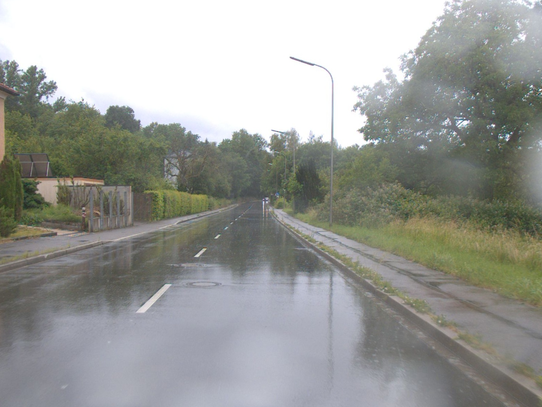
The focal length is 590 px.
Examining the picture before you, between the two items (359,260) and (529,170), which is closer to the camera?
(359,260)

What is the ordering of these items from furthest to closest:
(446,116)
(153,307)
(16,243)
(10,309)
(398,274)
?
(446,116) → (10,309) → (16,243) → (398,274) → (153,307)

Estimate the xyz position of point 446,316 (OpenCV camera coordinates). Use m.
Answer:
(2.17, 1.33, 7.30)

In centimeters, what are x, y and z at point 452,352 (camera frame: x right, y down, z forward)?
(198, 155, 645)

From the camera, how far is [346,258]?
48.1ft

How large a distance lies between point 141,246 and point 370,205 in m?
20.4

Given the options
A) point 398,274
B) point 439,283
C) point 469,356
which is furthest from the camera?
point 398,274

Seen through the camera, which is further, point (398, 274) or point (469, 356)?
point (398, 274)

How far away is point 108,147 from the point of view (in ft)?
153

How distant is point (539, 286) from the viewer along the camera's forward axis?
8.82m

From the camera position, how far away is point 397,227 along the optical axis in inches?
927

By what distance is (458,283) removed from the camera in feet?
35.3

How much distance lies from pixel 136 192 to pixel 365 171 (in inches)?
783

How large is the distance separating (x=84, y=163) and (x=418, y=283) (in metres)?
38.6

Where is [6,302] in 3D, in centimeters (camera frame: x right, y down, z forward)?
(-1011, 362, 2231)

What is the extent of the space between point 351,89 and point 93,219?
809 inches

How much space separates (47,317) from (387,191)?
993 inches

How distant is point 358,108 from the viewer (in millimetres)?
40477

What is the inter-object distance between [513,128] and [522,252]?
2869 cm

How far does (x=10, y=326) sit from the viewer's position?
73.8 ft

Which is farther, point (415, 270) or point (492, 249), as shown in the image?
point (492, 249)

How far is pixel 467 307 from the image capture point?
801cm

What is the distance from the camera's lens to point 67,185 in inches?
1508
